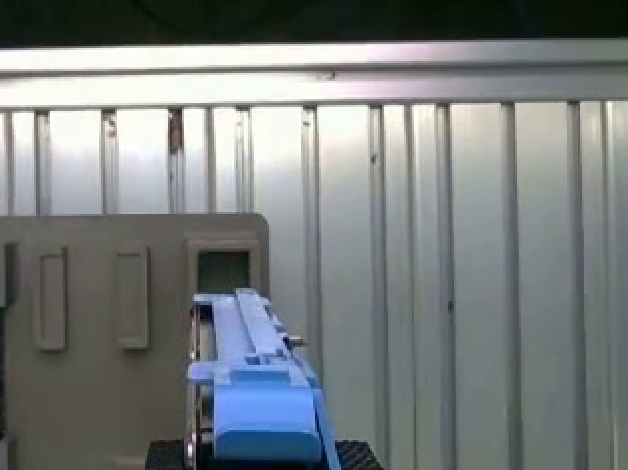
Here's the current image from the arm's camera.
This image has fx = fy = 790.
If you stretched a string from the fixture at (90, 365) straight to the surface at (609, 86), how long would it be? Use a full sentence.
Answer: Measured point to point, the fixture at (90, 365) and the surface at (609, 86) are 34.8 centimetres apart.
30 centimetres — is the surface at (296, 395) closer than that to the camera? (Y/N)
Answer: Y
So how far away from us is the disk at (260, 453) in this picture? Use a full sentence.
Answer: From the viewpoint of this photo, the disk at (260, 453) is 12.5 centimetres away.
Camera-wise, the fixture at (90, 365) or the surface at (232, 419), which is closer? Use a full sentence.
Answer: Out of the fixture at (90, 365) and the surface at (232, 419), closest to the camera is the surface at (232, 419).
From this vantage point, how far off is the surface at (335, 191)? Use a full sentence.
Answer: The depth of the surface at (335, 191) is 47.2 centimetres.
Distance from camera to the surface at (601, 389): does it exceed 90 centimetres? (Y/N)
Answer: N
